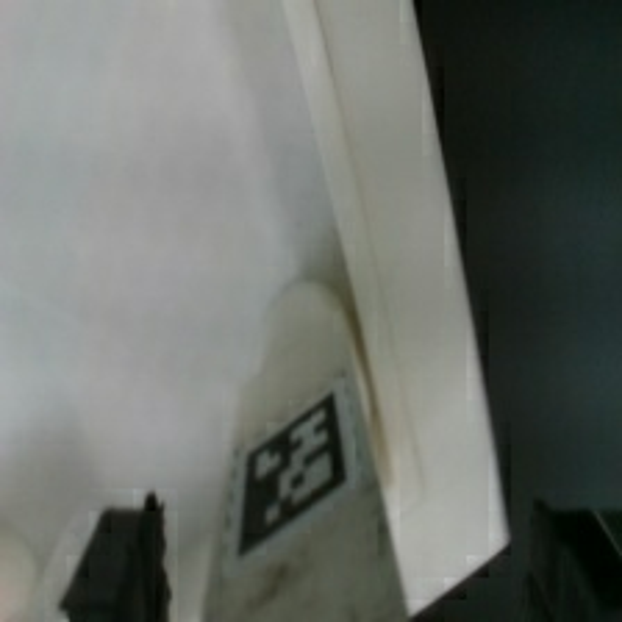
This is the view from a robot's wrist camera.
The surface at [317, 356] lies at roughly 11.2 cm from the camera.
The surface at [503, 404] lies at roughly 15.7 cm from the camera.
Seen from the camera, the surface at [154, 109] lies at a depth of 12.7 cm.
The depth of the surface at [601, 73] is 13.9 cm.
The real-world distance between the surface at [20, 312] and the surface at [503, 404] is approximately 16.0 cm.
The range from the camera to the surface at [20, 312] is 13.4 cm.
